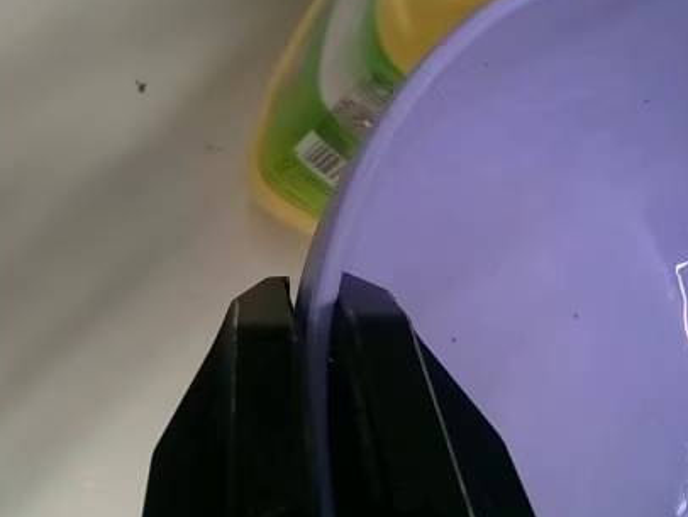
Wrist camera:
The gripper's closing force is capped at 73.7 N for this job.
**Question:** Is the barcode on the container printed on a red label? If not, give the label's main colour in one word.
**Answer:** Green

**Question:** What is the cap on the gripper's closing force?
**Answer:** The gripper's closing force is capped at 73.7 N.

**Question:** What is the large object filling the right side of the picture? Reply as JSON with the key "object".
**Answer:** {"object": "purple bowl"}

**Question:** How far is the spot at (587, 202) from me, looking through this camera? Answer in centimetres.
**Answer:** That's 14.2 centimetres.

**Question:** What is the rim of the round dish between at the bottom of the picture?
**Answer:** The rim is between the two black gripper fingers.

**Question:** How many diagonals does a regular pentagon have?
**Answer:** A regular pentagon has five diagonals.

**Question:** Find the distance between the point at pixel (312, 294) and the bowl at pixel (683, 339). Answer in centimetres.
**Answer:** Approximately 10.9 centimetres.

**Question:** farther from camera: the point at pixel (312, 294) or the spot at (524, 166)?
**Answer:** The spot at (524, 166) is the farther one.

